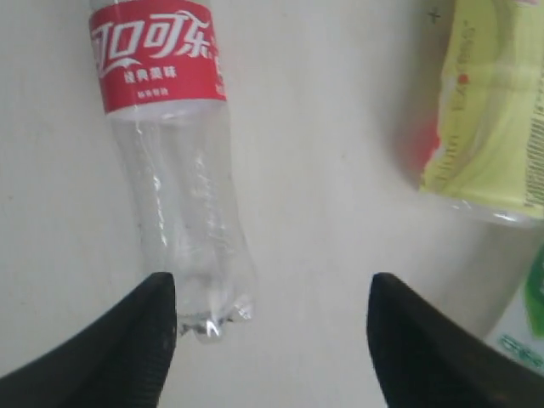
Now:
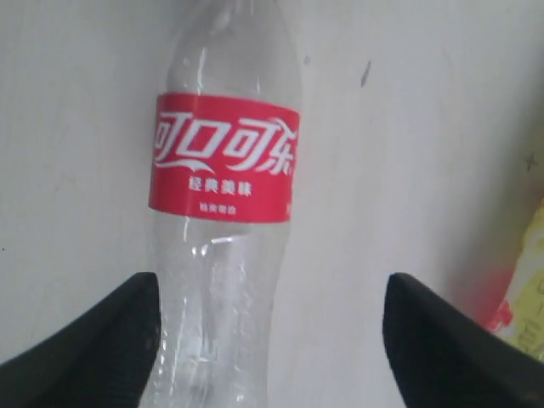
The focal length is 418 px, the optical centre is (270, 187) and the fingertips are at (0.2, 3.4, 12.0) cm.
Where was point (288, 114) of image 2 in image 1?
[195, 7]
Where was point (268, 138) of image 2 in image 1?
[179, 27]
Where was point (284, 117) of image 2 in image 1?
[190, 9]
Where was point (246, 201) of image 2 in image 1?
[174, 81]
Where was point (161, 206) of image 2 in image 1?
[112, 107]
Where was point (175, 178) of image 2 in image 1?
[114, 78]
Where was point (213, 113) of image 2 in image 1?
[128, 16]
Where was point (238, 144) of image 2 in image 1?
[154, 35]
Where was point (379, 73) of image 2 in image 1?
out of view
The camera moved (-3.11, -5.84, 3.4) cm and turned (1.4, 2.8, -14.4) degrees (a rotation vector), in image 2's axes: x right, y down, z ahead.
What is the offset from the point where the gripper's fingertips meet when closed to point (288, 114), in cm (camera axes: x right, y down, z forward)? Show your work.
In image 1: (195, 7)
Lens distortion: small
Corrected for the turn = (195, 7) rotated by (-1.4, -2.8, 14.4) degrees = (221, 2)
Shift in y = 2 - 114 = -112 px
Pixels from centre = 2 - 187 = -185 px
Depth = (focal length * move down - pixels from centre * move ahead) / shift = (418 * (-5.84) - (-185) * 3.4) / (-112) = (-2441.12 - (-629)) / (-112) = -1812.12 / (-112) = 16.2 cm
Right of the camera = (x - centre x) * depth / focal length = (288 - 270) * 16.2 / 418 = 0.7 cm
Down from the camera = (y - centre y) * depth / focal length = (114 - 187) * 16.2 / 418 = -2.8 cm
Offset = (right, down, depth) - fingertips = (0.7, -2.8, 16.2) - (0.2, 3.4, 12.0) = (0.5, -6.2, 4.2) cm
Would closing now pinch that exact spot? no
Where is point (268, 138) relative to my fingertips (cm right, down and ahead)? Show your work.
In image 1: (179, 27)
Lens distortion: small
Corrected for the turn = (179, 27) rotated by (-1.4, -2.8, 14.4) degrees = (200, 17)
Shift in y = 17 - 138 = -121 px
Pixels from centre = 17 - 187 = -170 px
Depth = (focal length * move down - pixels from centre * move ahead) / shift = (418 * (-5.84) - (-170) * 3.4) / (-121) = (-2441.12 - (-578)) / (-121) = -1863.12 / (-121) = 15.4 cm
Right of the camera = (x - centre x) * depth / focal length = (268 - 270) * 15.4 / 418 = -0.1 cm
Down from the camera = (y - centre y) * depth / focal length = (138 - 187) * 15.4 / 418 = -1.8 cm
Offset = (right, down, depth) - fingertips = (-0.1, -1.8, 15.4) - (0.2, 3.4, 12.0) = (-0.3, -5.2, 3.4) cm
Would closing now pinch that exact spot? no
